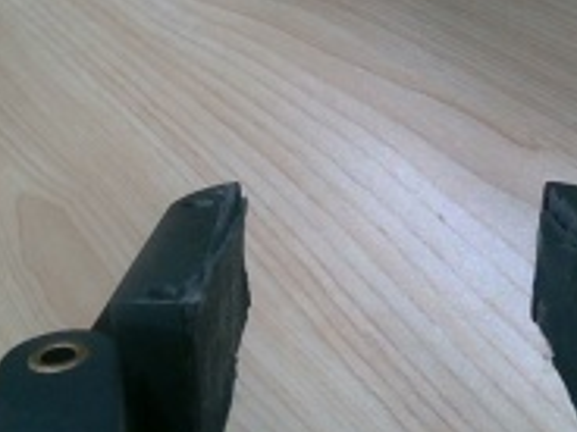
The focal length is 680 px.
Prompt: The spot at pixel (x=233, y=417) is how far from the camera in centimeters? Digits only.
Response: 19.3

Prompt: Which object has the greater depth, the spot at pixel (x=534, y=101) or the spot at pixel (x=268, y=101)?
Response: spot at pixel (x=268, y=101)

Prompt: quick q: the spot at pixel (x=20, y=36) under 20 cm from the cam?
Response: No.

